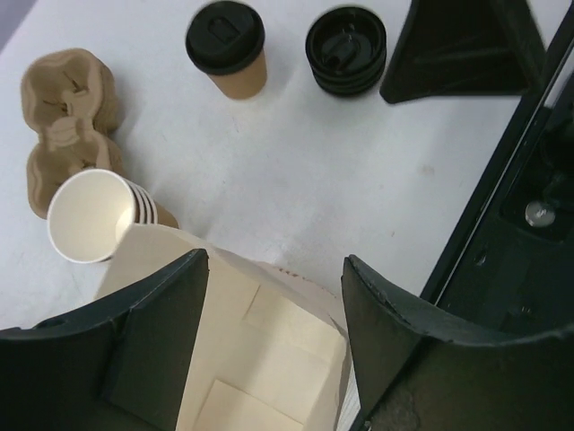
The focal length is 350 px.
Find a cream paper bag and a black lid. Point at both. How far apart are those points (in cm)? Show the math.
Cream paper bag: at (270, 365), depth ≈ 39.8 cm
Black lid: at (226, 31), depth ≈ 36.8 cm
Gap across the image ≈ 36.5 cm
Depth gap = 39.8 - 36.8 = 3.0 cm
Total distance = sqrt(gap across the image^2 + depth gap^2) = sqrt(36.5^2 + 3.0^2) = 36.6 cm
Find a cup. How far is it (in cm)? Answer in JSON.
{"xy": [94, 206], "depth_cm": 34.0}
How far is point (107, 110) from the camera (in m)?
0.433
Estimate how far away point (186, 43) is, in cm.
38.1
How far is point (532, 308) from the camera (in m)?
0.368
